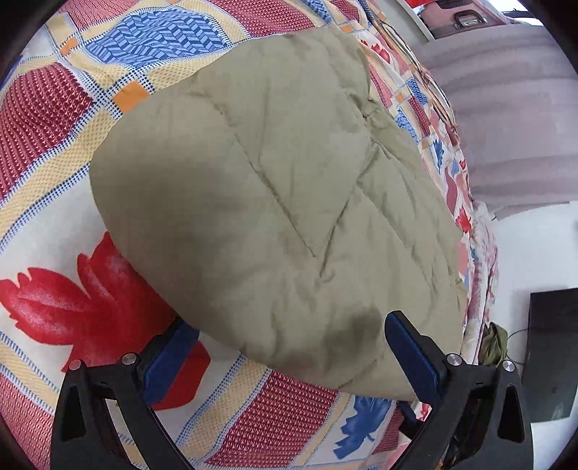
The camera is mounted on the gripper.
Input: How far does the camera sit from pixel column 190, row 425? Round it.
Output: 4 inches
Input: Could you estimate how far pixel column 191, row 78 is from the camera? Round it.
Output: 3 inches
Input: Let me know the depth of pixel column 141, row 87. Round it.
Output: 3 inches
